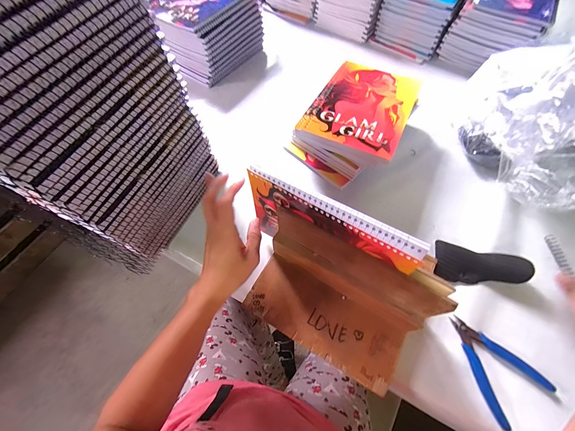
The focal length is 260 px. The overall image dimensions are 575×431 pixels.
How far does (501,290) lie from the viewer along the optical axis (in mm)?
367

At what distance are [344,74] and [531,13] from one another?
0.389 m

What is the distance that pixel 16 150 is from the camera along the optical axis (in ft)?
0.619

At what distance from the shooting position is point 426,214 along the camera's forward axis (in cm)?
43.4

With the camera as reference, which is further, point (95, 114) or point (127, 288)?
point (127, 288)

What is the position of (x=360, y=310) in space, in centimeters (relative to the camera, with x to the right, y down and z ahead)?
(9.8, 12.7, 34.7)

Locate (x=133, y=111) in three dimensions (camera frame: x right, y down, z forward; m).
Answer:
(-0.162, -0.109, 0.272)

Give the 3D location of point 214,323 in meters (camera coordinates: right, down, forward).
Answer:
(-0.157, 0.234, 0.556)

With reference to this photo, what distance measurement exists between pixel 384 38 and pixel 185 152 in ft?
1.937

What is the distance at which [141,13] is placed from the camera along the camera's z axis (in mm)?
239

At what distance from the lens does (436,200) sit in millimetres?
445

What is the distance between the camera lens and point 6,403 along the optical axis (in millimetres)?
952

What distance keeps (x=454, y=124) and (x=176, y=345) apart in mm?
608

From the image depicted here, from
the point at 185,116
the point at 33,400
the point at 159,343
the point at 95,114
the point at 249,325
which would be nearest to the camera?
the point at 95,114

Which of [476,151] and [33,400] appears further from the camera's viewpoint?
[33,400]

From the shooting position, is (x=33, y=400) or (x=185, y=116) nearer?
(x=185, y=116)

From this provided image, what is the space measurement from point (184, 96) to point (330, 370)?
1.746 ft

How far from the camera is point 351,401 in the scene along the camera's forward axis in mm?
459

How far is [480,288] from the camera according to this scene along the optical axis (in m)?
0.370

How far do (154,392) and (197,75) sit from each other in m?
0.579

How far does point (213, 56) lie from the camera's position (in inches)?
21.51

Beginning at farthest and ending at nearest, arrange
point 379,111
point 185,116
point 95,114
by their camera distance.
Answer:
point 379,111, point 185,116, point 95,114

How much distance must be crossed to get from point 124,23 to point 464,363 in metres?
0.524
